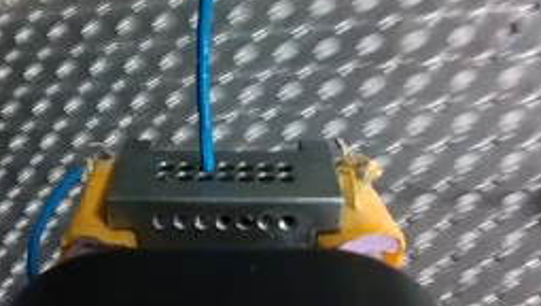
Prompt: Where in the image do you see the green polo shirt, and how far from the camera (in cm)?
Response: This image doesn't seem to have a green polo shirt in it.

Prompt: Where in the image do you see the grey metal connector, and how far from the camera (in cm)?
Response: (221, 173), 12 centimetres

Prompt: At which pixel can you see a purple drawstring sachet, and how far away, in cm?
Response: This photo doesn't show any purple drawstring sachet.

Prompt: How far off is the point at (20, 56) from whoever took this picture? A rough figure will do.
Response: 34 centimetres or so.

